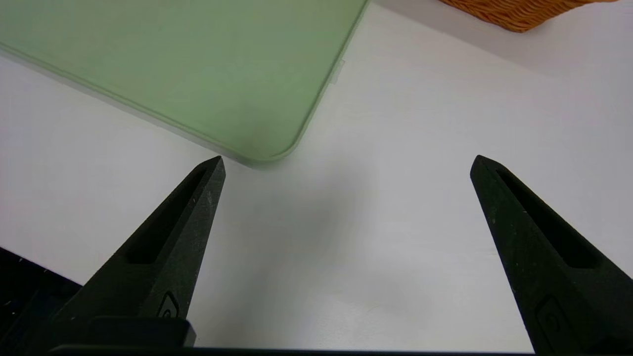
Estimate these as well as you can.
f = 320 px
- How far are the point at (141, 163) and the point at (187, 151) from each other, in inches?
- Close to 1.6 inches.
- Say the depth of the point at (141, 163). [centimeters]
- Maybe 27.6 centimeters.
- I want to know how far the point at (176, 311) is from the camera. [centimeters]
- That's 7.9 centimeters.
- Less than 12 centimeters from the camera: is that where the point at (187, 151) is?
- No.
